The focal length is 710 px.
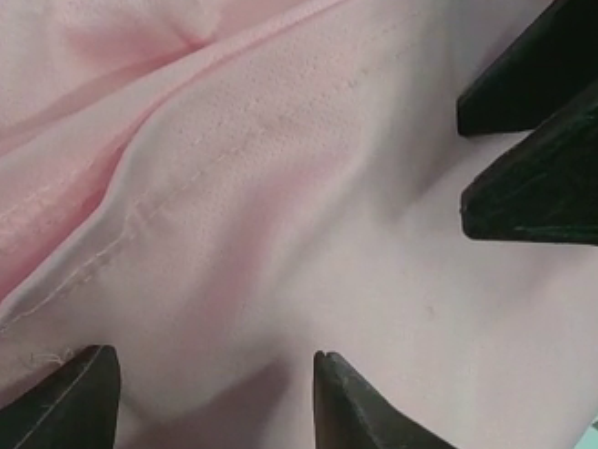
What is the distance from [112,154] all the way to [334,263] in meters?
0.06

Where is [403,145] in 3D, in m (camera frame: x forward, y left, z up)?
(0.190, -0.027, 0.021)

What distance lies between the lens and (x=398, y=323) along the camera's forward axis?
19.0 centimetres

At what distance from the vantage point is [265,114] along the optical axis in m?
0.16

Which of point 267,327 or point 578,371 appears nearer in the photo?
point 267,327

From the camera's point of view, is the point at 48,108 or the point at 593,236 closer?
the point at 48,108

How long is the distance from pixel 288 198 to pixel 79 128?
0.167ft

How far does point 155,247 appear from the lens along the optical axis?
5.85 inches

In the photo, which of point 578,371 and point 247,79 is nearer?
point 247,79

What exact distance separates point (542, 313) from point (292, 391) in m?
0.10

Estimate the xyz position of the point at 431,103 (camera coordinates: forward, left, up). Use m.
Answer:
(0.199, -0.036, 0.033)

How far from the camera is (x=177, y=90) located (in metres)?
0.15

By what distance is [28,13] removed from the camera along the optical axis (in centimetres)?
13.6

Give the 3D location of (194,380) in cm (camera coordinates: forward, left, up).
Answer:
(15.4, 2.3, -3.4)

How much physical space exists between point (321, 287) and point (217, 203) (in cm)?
3.5

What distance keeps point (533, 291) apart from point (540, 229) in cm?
6.2

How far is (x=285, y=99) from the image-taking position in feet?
0.53

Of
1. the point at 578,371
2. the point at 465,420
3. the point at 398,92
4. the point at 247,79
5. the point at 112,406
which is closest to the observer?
the point at 112,406

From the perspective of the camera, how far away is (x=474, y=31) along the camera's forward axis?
217mm

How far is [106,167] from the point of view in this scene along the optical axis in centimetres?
13.9

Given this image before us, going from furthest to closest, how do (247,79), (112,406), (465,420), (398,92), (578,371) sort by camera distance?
(578,371) > (465,420) > (398,92) > (247,79) > (112,406)

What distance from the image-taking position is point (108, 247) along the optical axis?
14.2 centimetres

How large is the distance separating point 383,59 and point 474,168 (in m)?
0.06
